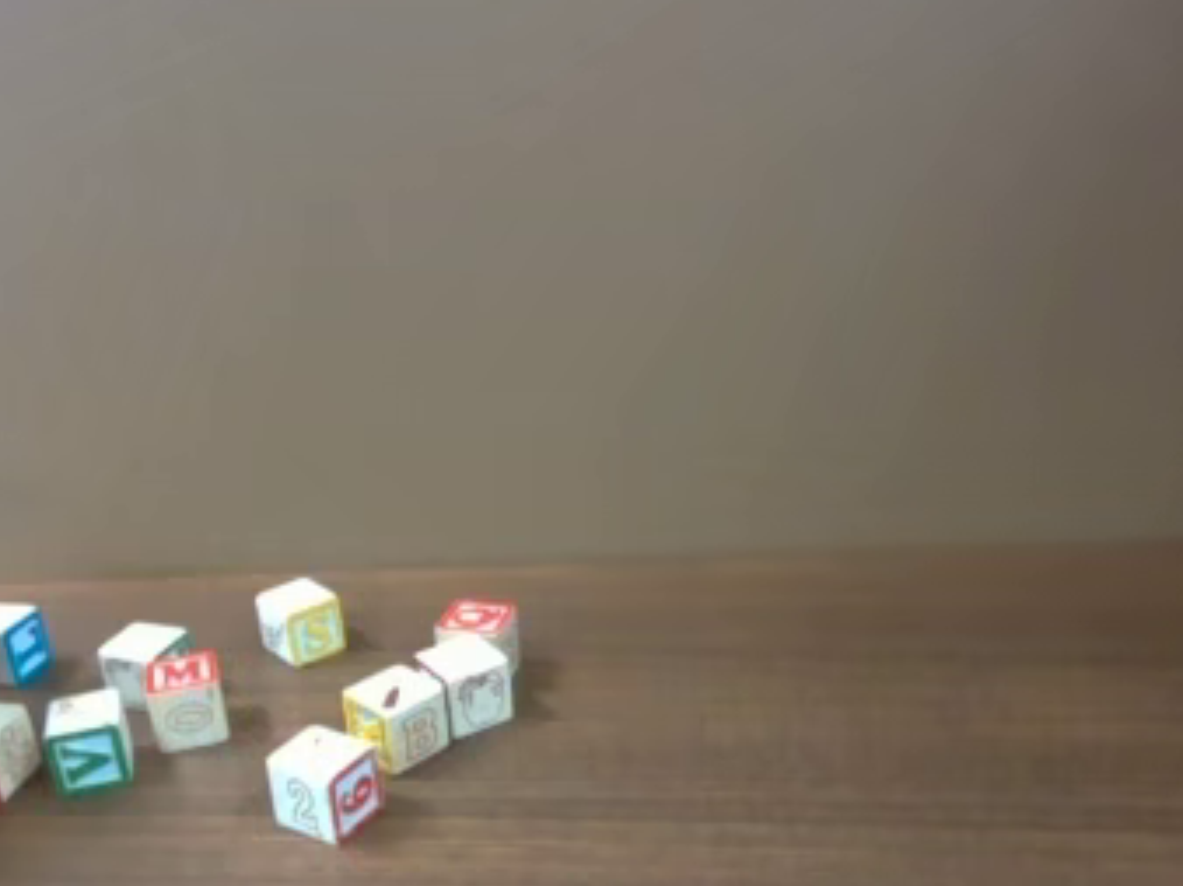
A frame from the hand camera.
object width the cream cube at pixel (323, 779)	4.6 centimetres
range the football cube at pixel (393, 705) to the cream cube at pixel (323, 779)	5.0 centimetres
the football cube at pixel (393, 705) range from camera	44.9 centimetres
